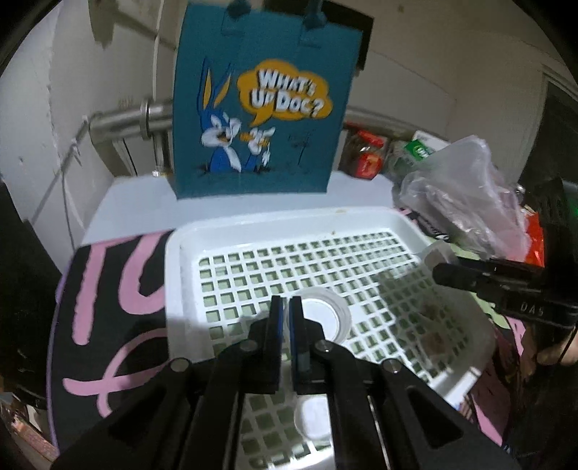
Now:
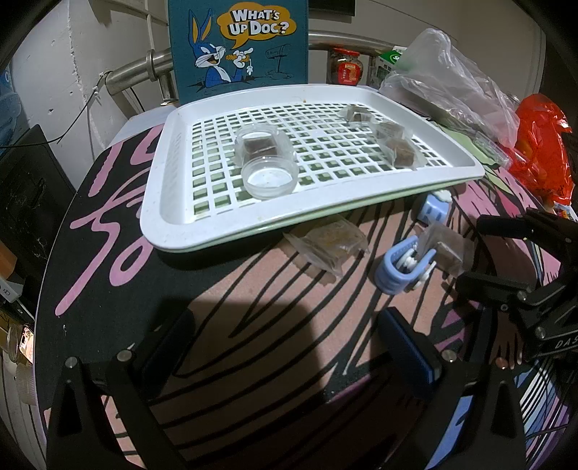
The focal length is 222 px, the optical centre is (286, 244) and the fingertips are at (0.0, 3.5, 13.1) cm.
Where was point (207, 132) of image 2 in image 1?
[219, 279]
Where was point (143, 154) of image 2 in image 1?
[136, 292]
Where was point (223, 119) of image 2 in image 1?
[237, 257]
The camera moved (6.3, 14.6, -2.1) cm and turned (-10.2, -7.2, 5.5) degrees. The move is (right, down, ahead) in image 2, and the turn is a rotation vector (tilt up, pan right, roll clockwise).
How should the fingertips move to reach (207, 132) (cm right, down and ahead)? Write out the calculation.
Same point in image 1: (219, 279)
Lens distortion: too large to triangulate
Depth ≈ 22.8 cm
Right of the camera ≈ -9.4 cm
Down from the camera ≈ -13.3 cm
From the fingertips = (right, down, depth) - fingertips = (-9.4, -13.3, 22.8) - (0.0, 3.5, 13.1) = (-9.4, -16.8, 9.7) cm
Between the fingers? no
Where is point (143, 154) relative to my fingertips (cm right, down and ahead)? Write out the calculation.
Same point in image 1: (136, 292)
Lens distortion: too large to triangulate
Depth ≈ 23.1 cm
Right of the camera ≈ -18.7 cm
Down from the camera ≈ -11.9 cm
From the fingertips = (right, down, depth) - fingertips = (-18.7, -11.9, 23.1) - (0.0, 3.5, 13.1) = (-18.7, -15.4, 10.0) cm
Between the fingers? no
